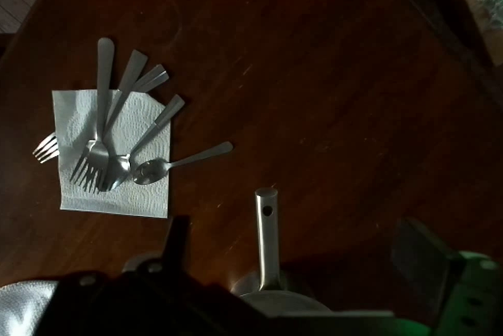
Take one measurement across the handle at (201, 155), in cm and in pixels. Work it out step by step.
True span ≈ 8.5 cm
Edge pixels: (170, 166), (232, 145)
Apparent span = √((232 − 170)² + (166 − 145)²) = 65 px
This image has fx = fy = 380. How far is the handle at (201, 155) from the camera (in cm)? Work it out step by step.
Depth = focal length × true span ÷ apparent span = 380 × 8.5 ÷ 65 = 49.7 cm
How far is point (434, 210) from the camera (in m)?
0.503
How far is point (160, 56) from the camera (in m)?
0.447
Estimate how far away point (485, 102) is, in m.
0.451
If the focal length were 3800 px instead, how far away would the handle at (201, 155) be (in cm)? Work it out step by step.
Depth = focal length × true span ÷ apparent span = 3800 × 8.5 ÷ 65 = 496.9 cm
